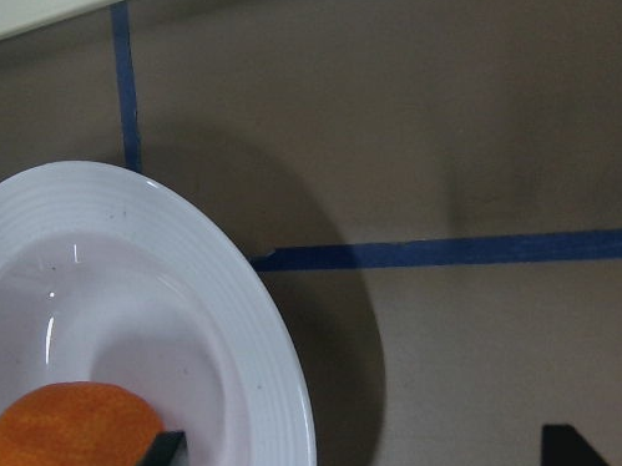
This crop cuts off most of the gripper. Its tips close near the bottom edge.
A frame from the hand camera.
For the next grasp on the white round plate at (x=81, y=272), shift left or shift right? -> Left
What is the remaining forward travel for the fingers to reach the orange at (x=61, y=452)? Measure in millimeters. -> Around 56 millimeters
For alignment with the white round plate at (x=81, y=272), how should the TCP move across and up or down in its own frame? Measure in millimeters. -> 122 millimeters to the left; 30 millimeters up
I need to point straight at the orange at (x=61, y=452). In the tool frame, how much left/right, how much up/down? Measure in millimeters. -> 109 millimeters to the left; 30 millimeters down
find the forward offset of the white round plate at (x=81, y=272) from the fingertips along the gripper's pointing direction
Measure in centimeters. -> Around 11 centimeters
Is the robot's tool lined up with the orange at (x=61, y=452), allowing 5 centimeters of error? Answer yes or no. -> No
